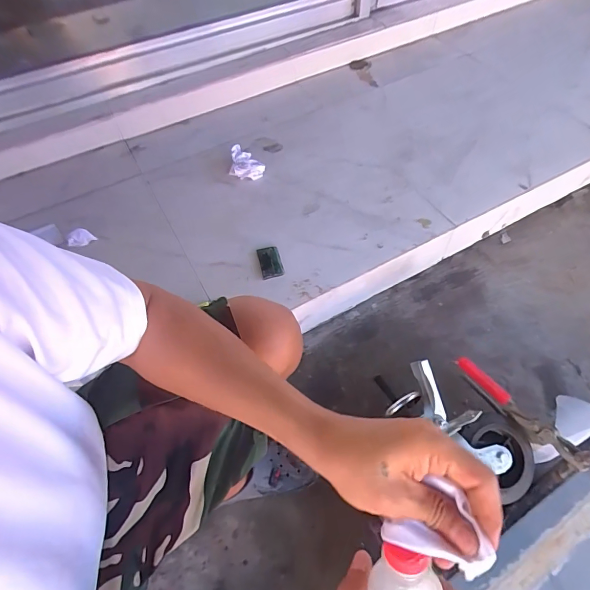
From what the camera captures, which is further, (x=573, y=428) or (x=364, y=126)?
(x=364, y=126)

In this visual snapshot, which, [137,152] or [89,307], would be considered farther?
[137,152]

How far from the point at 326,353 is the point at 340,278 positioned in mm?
201

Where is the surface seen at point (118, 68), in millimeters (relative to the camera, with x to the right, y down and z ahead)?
(-521, -670, 1153)

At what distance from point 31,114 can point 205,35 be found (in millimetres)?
576

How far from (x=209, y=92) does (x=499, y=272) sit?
107.0 cm

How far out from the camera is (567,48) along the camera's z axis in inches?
58.24

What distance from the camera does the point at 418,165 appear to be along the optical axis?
1.155 metres

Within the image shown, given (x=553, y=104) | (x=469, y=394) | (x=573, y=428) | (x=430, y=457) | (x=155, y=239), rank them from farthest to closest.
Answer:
(x=553, y=104), (x=155, y=239), (x=469, y=394), (x=573, y=428), (x=430, y=457)

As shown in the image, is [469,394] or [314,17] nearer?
[469,394]

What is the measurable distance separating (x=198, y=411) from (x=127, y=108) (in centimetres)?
108.8

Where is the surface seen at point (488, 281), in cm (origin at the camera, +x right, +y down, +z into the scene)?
(53.0, -3.8, 106.9)

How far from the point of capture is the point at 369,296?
1026 millimetres

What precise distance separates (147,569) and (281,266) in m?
0.631

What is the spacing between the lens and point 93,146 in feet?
3.934

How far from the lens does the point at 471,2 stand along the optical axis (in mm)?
1622

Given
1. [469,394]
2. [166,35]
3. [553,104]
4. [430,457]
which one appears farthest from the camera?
[553,104]

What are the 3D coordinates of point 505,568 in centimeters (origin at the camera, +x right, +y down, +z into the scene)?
(34.4, 44.6, 63.6)

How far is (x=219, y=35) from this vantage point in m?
1.260

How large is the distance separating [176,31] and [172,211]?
0.590 metres

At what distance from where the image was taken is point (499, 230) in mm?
1157

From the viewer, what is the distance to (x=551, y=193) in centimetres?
116.6

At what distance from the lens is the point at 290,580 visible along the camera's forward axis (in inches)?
27.70
